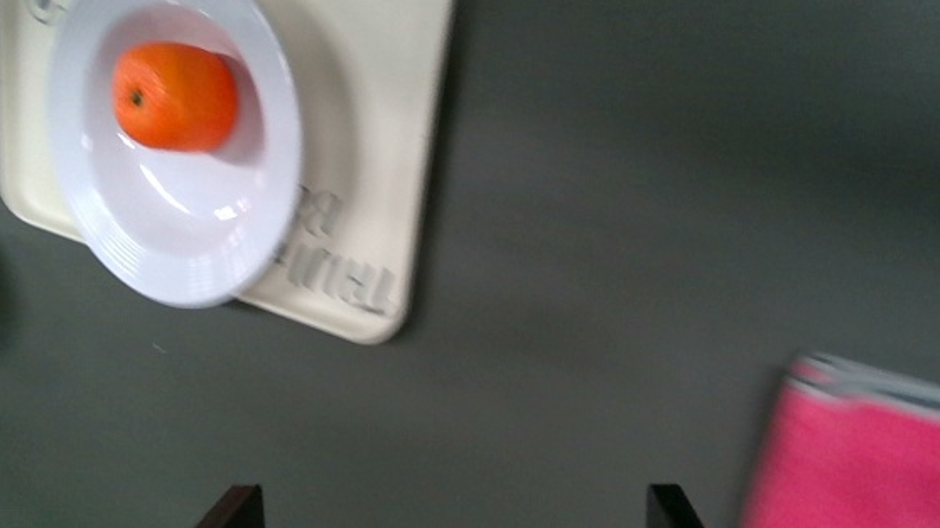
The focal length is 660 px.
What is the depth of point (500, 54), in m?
0.359
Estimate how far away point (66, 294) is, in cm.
54.6
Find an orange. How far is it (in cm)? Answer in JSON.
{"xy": [174, 90], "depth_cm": 38.4}
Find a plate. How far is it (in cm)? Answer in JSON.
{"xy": [186, 225], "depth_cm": 45.9}
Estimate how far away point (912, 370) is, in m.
0.305
